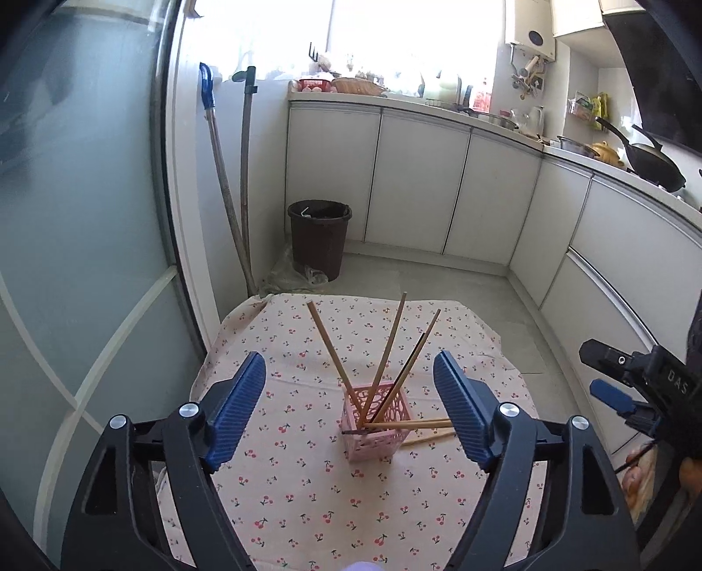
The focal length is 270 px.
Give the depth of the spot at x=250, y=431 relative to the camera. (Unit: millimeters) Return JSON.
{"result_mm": 343}
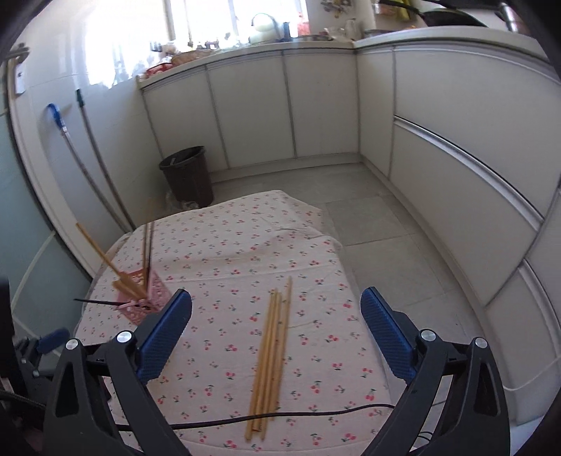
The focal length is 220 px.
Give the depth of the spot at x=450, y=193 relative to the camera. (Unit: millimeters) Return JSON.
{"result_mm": 509}
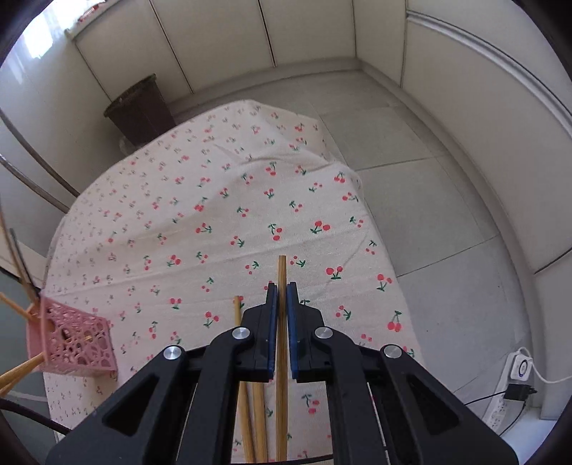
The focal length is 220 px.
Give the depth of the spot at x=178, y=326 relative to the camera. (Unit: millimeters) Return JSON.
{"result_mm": 179}
